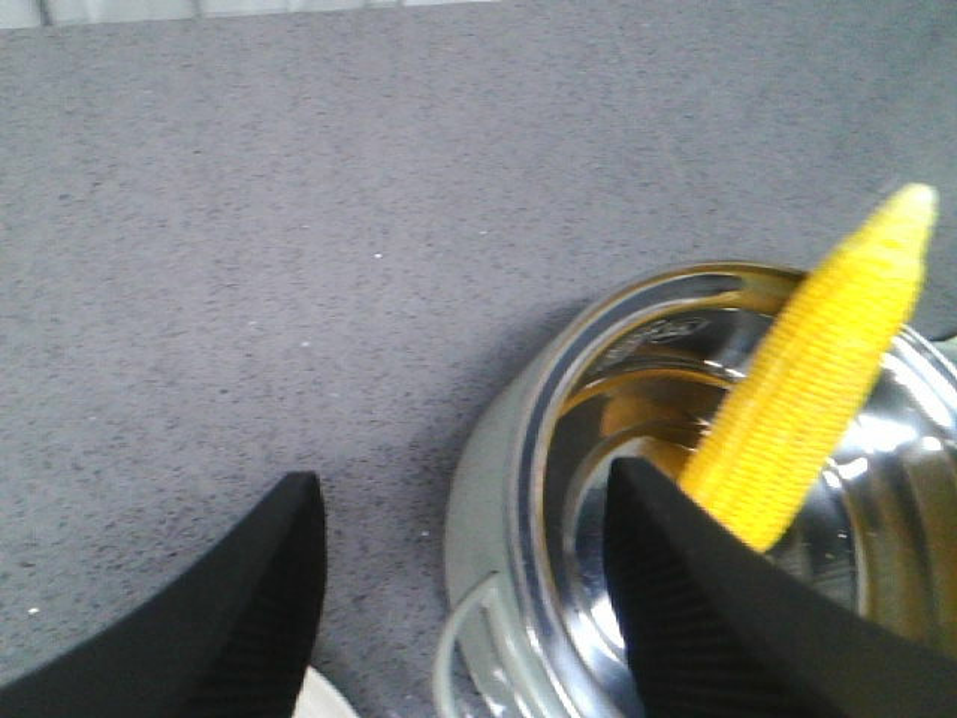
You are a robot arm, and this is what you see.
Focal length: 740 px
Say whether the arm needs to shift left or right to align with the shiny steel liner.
right
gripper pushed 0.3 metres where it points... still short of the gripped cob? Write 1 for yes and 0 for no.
0
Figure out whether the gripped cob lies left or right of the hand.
right
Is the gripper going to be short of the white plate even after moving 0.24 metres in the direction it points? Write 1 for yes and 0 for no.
0
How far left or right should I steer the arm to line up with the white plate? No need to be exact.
left by 0.06 metres
